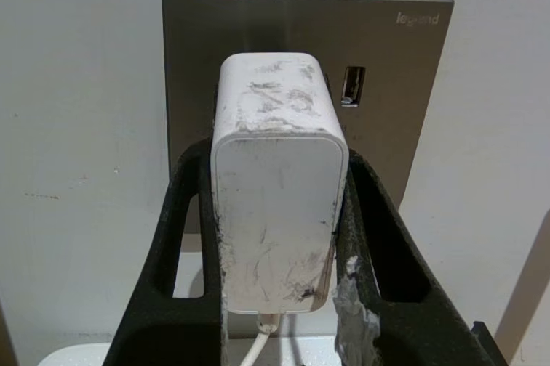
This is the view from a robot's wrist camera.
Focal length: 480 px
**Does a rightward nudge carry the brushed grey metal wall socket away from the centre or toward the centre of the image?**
Away from the centre.

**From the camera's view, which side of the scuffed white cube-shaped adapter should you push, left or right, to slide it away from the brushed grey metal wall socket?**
Right.

